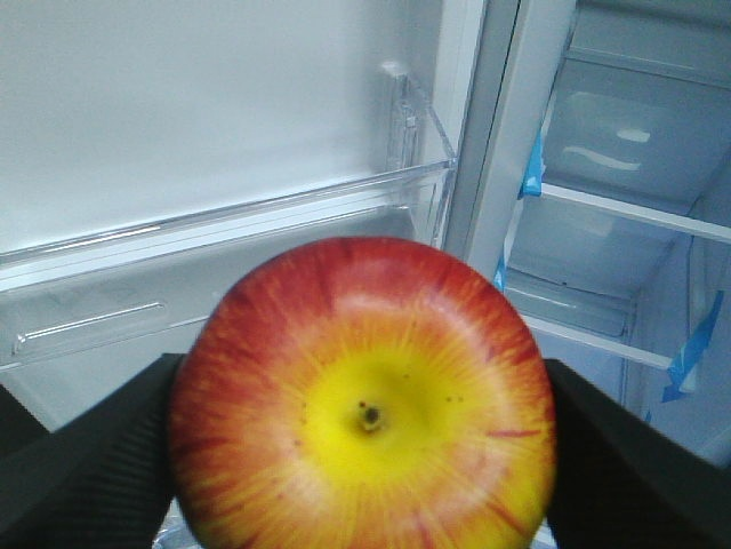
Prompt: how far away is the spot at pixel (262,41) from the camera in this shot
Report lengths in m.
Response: 0.317m.

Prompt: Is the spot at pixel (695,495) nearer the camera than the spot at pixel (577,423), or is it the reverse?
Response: The spot at pixel (695,495).

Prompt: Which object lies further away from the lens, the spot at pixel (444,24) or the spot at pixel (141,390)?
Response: The spot at pixel (444,24).

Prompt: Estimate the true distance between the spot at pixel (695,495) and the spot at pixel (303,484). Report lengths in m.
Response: 0.051m.

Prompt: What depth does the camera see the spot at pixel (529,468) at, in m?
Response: 0.087m.

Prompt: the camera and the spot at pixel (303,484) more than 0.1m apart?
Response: No.

